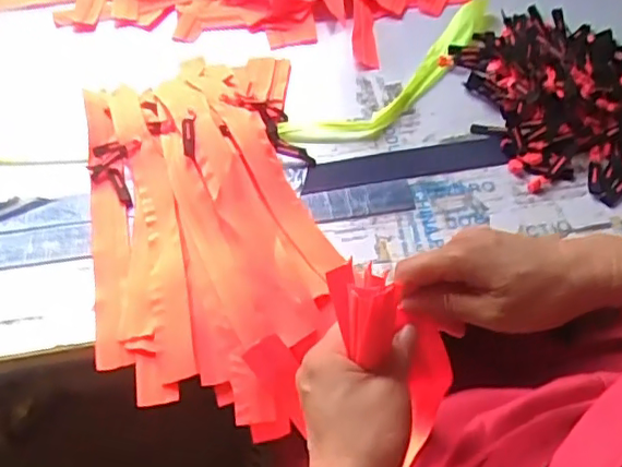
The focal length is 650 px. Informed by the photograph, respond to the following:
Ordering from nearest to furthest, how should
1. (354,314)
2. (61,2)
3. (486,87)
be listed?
(354,314) → (486,87) → (61,2)

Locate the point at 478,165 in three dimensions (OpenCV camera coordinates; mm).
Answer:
(170, -69, 655)

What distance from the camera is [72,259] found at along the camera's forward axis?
0.59m

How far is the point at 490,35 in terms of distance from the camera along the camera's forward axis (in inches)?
30.45

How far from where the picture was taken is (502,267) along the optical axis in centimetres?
39.2

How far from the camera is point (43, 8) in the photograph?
79.9cm

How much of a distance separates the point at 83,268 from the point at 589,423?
44.8cm

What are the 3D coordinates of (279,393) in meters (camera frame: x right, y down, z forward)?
(-0.025, 0.129, 0.522)

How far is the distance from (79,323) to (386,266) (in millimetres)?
272

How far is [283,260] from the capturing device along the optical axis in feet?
1.84

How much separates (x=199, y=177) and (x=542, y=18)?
1.503 ft

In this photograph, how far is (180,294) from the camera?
1.803ft

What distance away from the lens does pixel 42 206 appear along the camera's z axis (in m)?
0.62

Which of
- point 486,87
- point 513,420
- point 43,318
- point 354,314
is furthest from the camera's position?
point 486,87

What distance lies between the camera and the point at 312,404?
1.254 ft

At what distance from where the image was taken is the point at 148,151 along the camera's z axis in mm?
635

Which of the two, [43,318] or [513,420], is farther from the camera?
[43,318]

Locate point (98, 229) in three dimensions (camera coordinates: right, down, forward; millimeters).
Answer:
(-197, -4, 601)

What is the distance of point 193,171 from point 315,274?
150 millimetres

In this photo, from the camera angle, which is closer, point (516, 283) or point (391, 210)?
point (516, 283)

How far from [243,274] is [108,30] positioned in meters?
0.47

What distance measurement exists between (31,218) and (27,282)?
0.07 metres
